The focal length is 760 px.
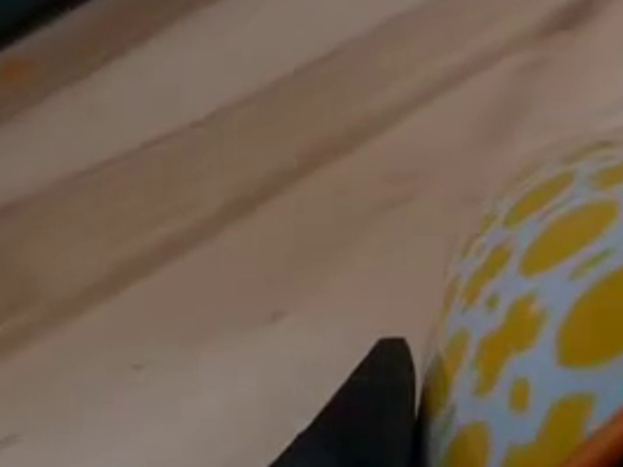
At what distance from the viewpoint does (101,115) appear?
199 millimetres

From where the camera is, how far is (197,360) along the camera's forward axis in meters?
0.203

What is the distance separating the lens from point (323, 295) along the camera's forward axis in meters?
0.203

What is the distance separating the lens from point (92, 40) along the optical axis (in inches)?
7.81

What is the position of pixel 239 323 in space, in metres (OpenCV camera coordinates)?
(-0.019, 0.024, 0.203)

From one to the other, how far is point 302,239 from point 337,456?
0.134 metres

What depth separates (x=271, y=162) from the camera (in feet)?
0.658

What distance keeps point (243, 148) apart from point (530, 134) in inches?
3.02

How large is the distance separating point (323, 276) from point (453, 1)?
0.081 m

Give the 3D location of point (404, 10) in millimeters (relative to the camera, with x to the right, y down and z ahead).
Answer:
(25, -59, 198)

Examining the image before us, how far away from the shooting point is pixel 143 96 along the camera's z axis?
199mm

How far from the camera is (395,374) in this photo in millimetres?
92

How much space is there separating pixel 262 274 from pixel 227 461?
0.169ft

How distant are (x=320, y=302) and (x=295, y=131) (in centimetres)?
4.6

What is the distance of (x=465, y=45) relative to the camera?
0.653 feet

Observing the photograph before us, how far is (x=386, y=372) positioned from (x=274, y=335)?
0.114m

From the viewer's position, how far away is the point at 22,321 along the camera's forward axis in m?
0.202

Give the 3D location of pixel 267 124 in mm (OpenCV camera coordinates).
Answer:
(-11, -28, 200)
